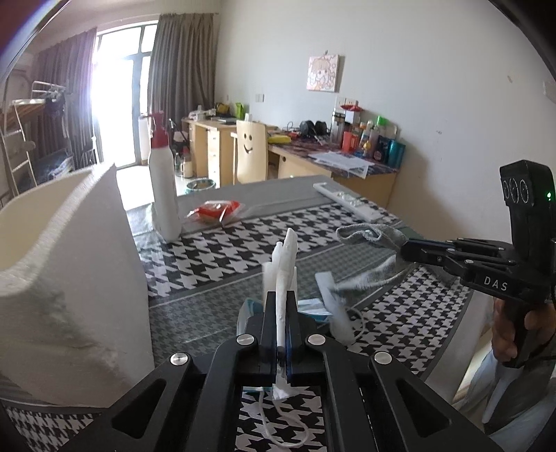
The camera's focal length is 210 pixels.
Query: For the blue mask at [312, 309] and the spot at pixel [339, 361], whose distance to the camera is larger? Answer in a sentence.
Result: Out of the blue mask at [312, 309] and the spot at pixel [339, 361], the one further from the camera is the blue mask at [312, 309].
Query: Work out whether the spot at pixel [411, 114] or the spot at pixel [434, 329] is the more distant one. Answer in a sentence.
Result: In terms of distance to the camera, between the spot at pixel [411, 114] and the spot at pixel [434, 329] the larger belongs to the spot at pixel [411, 114].
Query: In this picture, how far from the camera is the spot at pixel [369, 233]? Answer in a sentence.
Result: The depth at the spot at pixel [369, 233] is 19.1 centimetres.
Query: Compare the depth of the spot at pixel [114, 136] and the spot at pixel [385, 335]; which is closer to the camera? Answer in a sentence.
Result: In the depth comparison of the spot at pixel [114, 136] and the spot at pixel [385, 335], the closer one is the spot at pixel [385, 335].
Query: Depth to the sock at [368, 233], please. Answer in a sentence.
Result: From the viewpoint of this photo, the sock at [368, 233] is 19.1 centimetres away.
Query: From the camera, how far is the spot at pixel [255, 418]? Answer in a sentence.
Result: From the lens, the spot at pixel [255, 418] is about 13.6 centimetres away.
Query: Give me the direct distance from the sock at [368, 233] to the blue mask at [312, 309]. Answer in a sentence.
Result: The distance separating the sock at [368, 233] and the blue mask at [312, 309] is roughly 9.8 centimetres.
